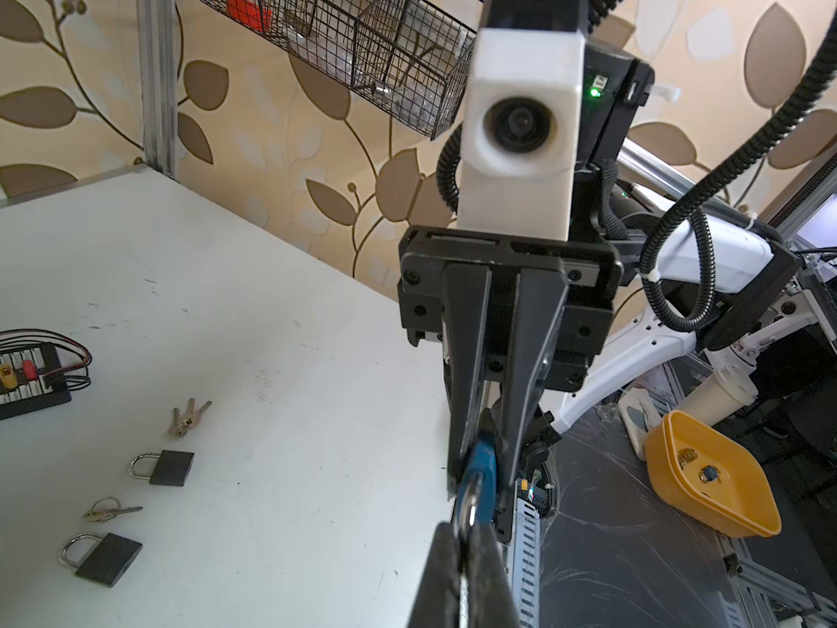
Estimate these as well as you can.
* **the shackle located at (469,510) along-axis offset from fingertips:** 0.7 centimeters.
